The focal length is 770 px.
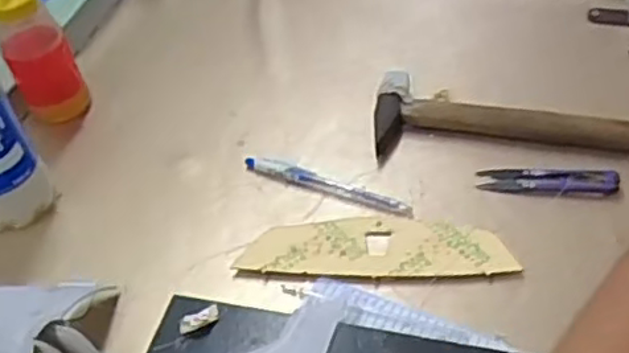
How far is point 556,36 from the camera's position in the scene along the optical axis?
0.672 metres

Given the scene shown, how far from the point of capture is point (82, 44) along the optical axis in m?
0.732

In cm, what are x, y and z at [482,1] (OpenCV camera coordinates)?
(15.9, -16.5, 72.4)

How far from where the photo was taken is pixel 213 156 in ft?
2.039

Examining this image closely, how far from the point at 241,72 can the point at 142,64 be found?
9.5 cm

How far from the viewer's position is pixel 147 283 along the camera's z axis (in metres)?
0.543

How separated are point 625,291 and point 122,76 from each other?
1.626 ft

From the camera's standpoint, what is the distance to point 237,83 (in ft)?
2.211

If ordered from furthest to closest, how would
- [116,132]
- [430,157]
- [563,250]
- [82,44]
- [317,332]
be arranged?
[82,44] → [116,132] → [430,157] → [563,250] → [317,332]

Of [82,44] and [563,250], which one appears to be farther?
[82,44]

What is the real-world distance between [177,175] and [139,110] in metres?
0.087

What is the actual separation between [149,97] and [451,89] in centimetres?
25.8

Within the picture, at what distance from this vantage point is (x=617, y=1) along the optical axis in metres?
0.685

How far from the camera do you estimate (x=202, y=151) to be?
626 millimetres

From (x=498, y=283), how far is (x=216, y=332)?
186mm

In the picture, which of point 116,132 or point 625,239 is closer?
point 625,239

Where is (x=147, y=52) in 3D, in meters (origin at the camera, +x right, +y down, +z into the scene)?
(-0.153, -0.114, 0.724)

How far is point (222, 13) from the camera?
0.762 metres

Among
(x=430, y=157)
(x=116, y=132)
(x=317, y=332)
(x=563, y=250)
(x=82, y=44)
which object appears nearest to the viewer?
(x=317, y=332)

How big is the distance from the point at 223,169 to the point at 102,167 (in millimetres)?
98

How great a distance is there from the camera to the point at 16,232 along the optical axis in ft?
1.912

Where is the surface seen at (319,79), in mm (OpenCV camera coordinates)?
(4, -84, 675)

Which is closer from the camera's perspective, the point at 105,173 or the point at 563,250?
the point at 563,250
